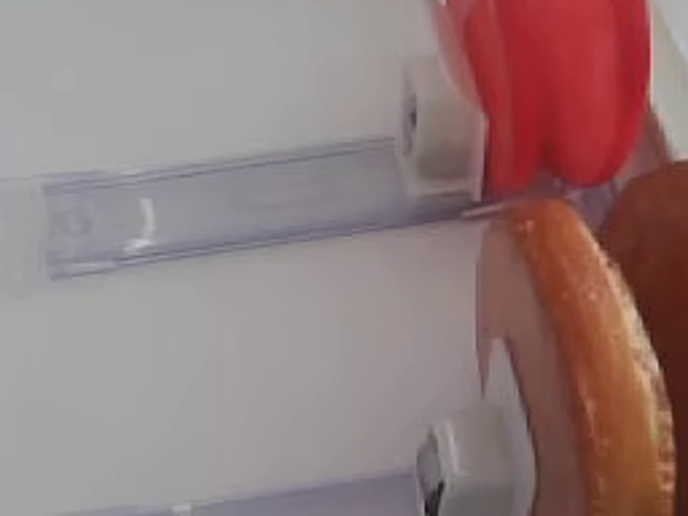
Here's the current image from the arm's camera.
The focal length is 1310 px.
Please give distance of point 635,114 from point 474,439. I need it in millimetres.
Approximately 102 mm.
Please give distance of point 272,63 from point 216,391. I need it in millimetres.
Approximately 126 mm.
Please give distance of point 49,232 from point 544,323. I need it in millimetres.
Approximately 185 mm.
